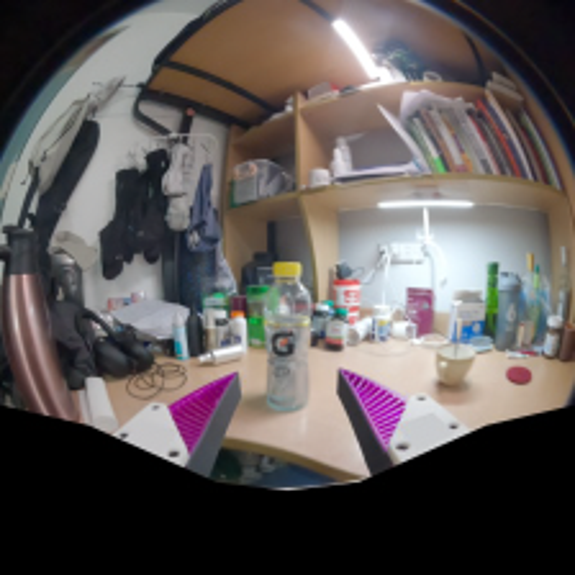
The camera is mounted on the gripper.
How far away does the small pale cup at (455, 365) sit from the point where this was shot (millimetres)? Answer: 303
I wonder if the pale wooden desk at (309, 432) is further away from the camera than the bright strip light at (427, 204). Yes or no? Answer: No
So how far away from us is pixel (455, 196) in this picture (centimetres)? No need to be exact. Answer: 49
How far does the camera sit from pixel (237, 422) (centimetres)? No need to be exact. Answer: 28
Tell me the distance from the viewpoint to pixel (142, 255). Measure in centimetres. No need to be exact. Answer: 70
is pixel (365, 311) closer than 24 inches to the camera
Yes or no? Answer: No
